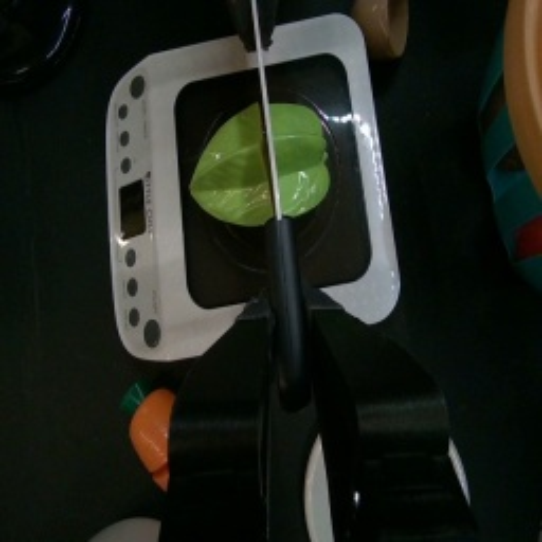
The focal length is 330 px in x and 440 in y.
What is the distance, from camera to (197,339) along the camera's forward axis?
22.9 centimetres

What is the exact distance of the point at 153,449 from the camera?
21.3 centimetres

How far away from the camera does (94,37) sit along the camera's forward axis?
293 mm

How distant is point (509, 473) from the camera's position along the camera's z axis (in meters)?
0.223

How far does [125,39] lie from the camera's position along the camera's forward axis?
0.290 m

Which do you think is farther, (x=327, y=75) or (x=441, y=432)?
(x=327, y=75)

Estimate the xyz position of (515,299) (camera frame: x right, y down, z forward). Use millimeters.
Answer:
(176, 15, 237)

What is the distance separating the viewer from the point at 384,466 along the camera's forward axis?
0.071 meters

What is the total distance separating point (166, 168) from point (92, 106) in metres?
0.098

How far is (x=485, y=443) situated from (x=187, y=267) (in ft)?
0.745

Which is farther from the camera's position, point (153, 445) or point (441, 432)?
point (153, 445)

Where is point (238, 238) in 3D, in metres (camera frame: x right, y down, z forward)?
(-0.023, -0.018, 0.239)

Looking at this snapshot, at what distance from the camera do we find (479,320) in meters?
0.237

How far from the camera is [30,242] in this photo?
270 mm

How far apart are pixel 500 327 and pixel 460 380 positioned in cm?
4.1

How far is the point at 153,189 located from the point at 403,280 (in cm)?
19.2

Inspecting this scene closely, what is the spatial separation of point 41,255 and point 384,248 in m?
0.267

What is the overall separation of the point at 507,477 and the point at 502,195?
0.464 ft

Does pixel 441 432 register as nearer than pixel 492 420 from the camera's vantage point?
Yes

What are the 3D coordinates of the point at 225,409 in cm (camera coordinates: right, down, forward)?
(-1.0, 2.3, 7.3)

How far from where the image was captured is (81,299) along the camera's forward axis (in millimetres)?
261
